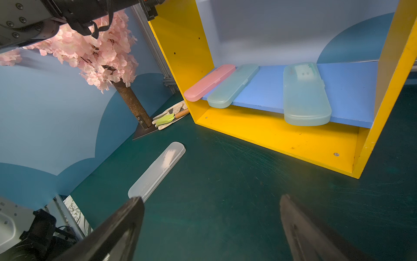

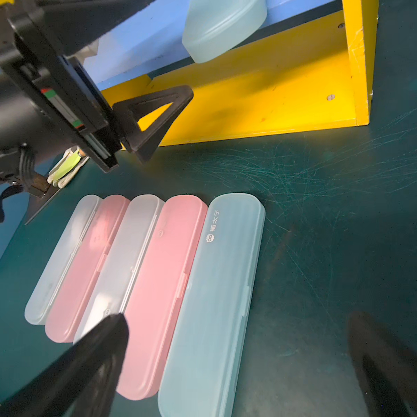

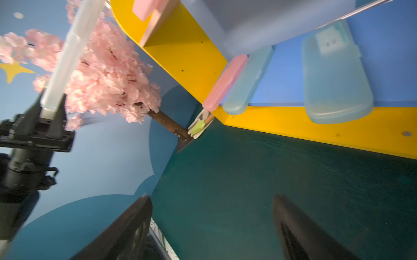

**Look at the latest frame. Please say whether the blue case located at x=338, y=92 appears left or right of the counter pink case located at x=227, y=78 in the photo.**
Right

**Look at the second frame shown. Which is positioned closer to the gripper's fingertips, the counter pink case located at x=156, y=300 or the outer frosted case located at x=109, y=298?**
The counter pink case

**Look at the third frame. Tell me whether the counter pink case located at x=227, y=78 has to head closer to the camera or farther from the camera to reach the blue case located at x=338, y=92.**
Closer

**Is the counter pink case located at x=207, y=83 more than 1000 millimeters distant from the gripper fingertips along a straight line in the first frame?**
No

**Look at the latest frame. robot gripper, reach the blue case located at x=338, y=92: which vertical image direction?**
Up

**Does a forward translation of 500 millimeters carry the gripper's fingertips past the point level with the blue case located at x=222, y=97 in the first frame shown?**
Yes

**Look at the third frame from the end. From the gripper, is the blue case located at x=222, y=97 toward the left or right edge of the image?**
Right

